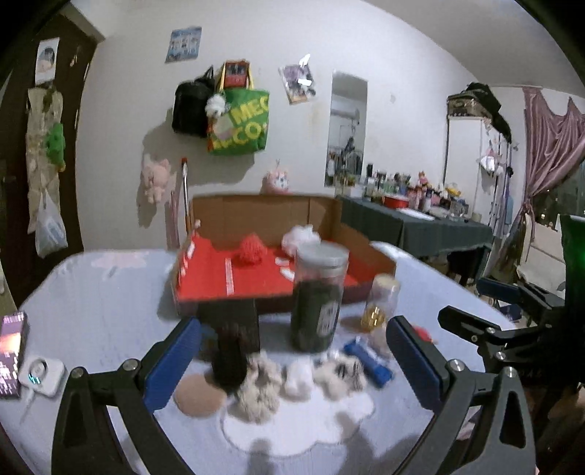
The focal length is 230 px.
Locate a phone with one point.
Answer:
(11,354)

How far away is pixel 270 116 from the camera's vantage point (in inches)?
46.52

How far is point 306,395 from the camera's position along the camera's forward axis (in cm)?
18.6

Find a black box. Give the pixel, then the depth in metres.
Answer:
(230, 322), 0.207 metres

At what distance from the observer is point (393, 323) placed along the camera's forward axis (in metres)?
0.098

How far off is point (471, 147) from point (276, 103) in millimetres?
1695

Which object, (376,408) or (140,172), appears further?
(140,172)

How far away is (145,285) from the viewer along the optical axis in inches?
13.55

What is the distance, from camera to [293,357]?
246mm

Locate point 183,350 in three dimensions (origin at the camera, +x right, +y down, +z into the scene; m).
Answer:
(-0.049, 0.044, 0.085)

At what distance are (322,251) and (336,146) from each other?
1376 mm

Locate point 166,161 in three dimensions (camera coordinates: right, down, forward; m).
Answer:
(-0.735, -0.537, 1.079)

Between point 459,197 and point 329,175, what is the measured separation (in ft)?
4.058

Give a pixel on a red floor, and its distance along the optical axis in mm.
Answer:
(234,277), 408 mm

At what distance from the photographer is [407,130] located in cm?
146.9

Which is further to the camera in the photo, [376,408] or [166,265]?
[166,265]

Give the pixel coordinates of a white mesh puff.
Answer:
(300,236)

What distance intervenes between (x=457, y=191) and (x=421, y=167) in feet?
1.264

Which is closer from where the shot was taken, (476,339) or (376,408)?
(476,339)

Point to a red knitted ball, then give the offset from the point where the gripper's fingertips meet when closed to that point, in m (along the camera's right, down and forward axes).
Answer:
(249,249), offset (-0.085, -0.044, 0.310)

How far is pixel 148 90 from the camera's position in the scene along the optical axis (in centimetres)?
87.1

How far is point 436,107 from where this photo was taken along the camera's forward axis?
4.734 ft
